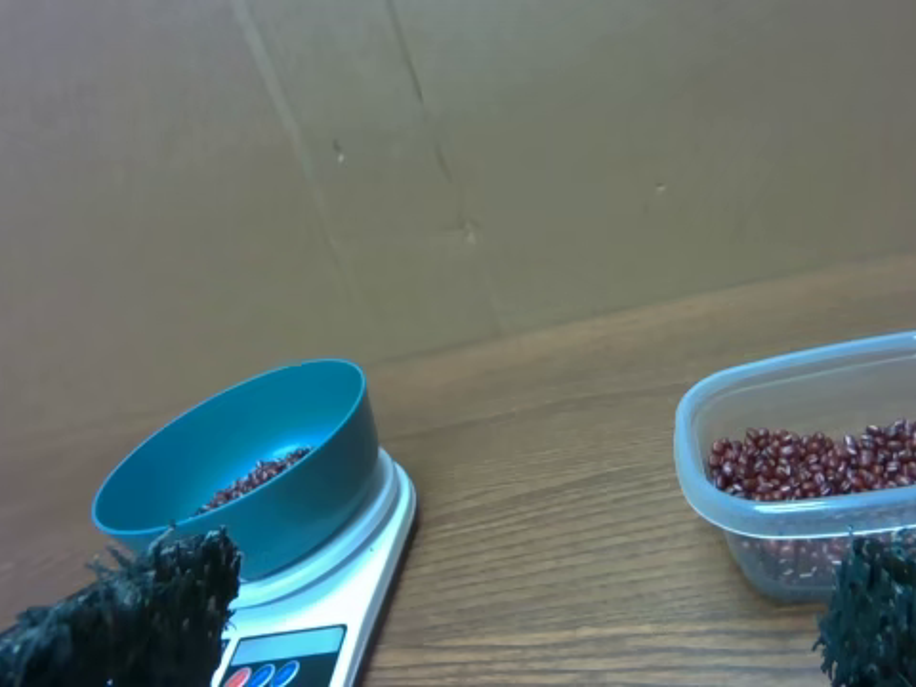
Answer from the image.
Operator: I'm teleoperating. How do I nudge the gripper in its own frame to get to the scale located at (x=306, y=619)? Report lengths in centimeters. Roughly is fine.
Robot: Left: 13 centimeters / down: 21 centimeters / forward: 17 centimeters
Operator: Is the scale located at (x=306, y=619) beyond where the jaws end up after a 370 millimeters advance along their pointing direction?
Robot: No
